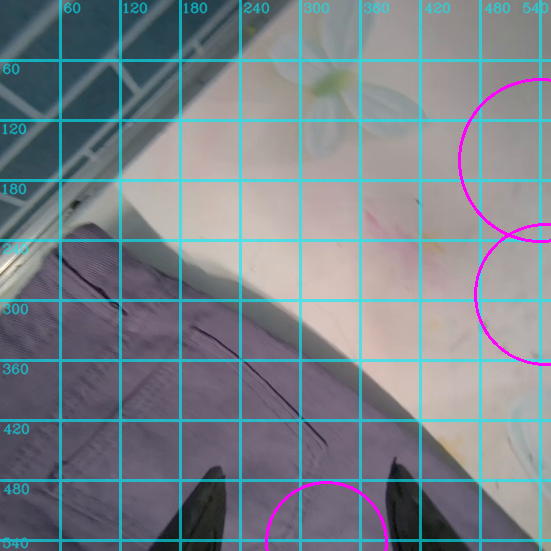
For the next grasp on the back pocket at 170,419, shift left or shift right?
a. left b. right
a
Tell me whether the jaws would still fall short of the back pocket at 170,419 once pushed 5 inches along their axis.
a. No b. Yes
a
